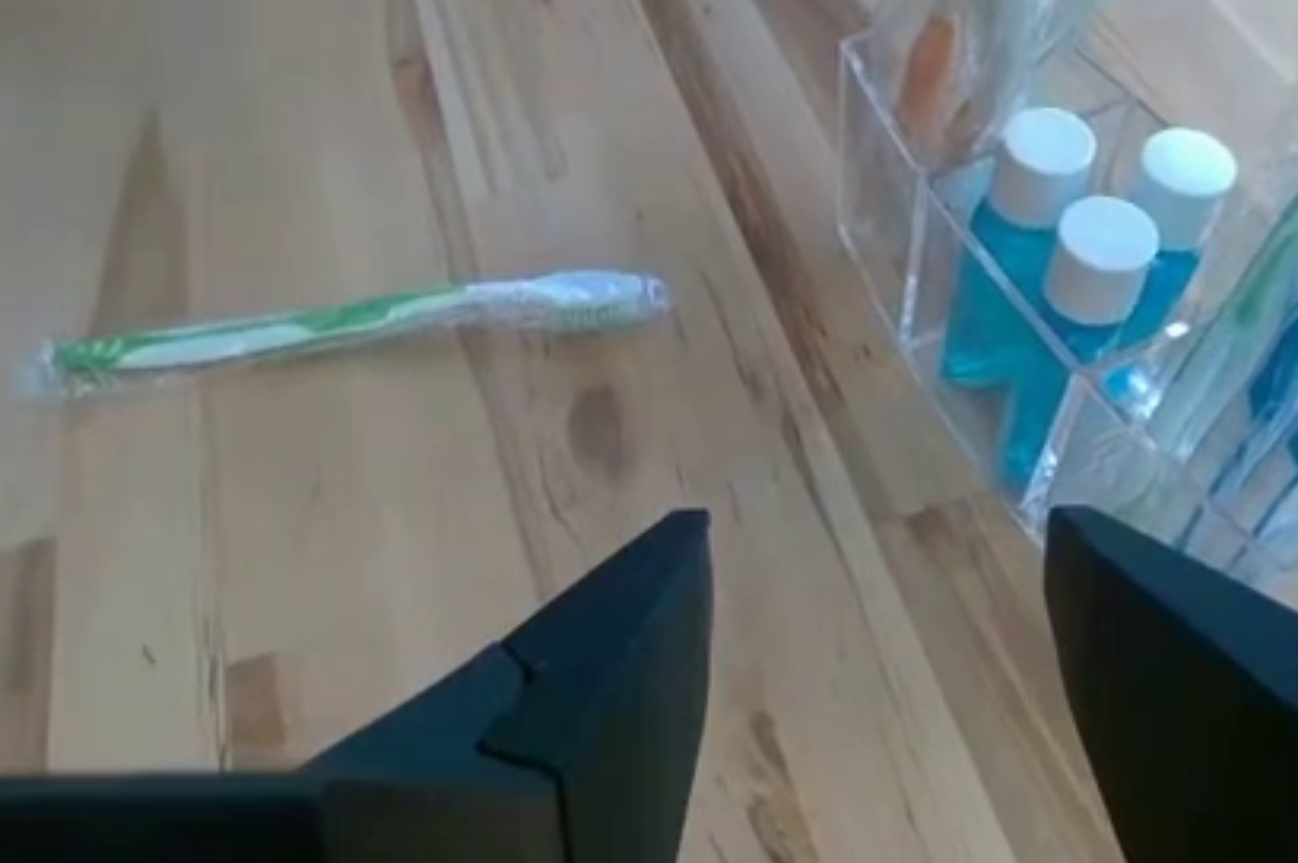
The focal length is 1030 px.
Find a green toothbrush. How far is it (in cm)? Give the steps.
Pixel: (350, 328)
Edge pixels: (39, 368), (663, 287)
Span in pixels = √((663 - 39)² + (368 - 287)²) = 629 px
Actual span ≈ 19.9 cm
Depth = focal length × actual span / span in pixels = 1030 × 19.9 / 629 = 32.6 cm
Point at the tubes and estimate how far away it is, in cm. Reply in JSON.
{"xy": [1080, 242], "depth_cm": 22.6}
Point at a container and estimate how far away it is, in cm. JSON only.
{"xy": [1156, 303], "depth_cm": 24.3}
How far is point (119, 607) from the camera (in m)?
0.28
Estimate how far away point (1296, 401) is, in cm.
20.1
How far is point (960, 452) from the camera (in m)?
0.30
